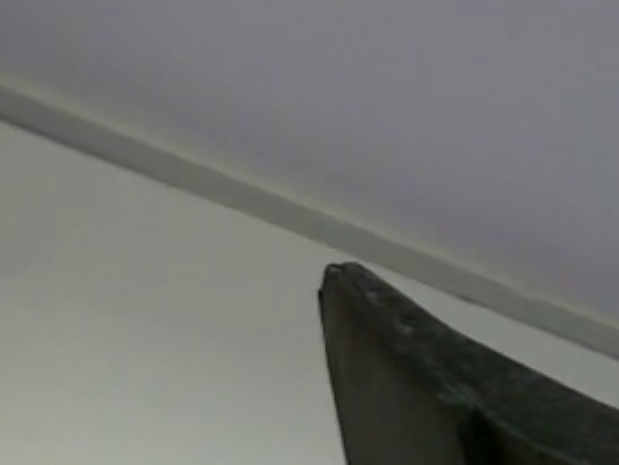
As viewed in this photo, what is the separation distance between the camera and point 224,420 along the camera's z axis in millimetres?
459

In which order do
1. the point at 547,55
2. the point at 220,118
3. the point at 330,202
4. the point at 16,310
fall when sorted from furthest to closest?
the point at 330,202 > the point at 220,118 > the point at 547,55 > the point at 16,310

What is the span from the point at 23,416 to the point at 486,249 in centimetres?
31.6

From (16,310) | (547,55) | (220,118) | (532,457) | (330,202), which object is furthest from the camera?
(330,202)

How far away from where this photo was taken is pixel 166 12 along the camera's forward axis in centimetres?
46.9

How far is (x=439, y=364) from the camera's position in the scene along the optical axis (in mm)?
101

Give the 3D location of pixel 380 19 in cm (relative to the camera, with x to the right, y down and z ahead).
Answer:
(3.5, -11.0, 46.3)

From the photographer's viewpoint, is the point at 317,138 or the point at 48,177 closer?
the point at 48,177

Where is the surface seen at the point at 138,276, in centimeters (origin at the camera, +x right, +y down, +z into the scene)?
(-9.5, 2.4, 48.2)

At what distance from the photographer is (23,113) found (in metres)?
0.513

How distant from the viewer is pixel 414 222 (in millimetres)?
579

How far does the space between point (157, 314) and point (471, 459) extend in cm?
40.6

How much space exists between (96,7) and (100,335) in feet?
0.585

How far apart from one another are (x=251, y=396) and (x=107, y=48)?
0.210m

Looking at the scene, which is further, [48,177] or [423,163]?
[423,163]

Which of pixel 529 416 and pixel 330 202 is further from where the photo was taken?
pixel 330 202

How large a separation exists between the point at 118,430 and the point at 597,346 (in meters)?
0.334

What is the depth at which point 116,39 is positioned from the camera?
48.6 centimetres

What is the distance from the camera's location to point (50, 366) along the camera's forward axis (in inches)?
16.93

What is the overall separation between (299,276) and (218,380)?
0.092 m

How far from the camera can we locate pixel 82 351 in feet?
1.452

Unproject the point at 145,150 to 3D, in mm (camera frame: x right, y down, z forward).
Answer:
(-102, -51, 539)

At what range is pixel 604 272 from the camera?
1.960ft
